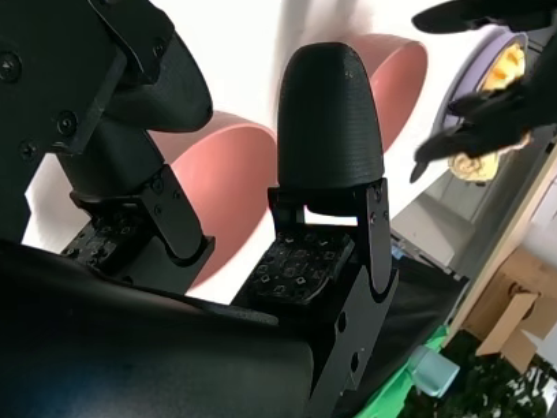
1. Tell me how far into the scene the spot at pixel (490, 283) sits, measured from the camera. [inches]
81.0 inches
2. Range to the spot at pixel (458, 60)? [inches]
25.1 inches
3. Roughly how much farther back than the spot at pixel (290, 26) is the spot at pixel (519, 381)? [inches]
124.4 inches
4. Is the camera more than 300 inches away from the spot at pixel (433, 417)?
No
